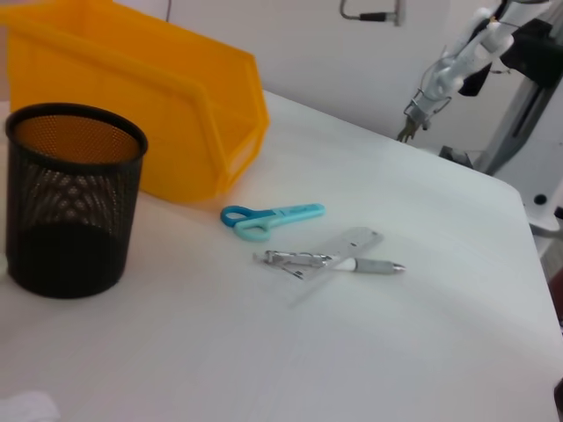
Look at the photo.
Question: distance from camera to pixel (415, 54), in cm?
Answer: 78.8

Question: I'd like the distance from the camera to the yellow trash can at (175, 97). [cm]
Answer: 42.2

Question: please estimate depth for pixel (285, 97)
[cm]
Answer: 86.0

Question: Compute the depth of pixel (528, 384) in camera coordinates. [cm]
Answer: 42.3

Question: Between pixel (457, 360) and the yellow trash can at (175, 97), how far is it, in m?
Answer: 0.303

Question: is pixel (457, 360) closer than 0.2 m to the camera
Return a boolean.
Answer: False

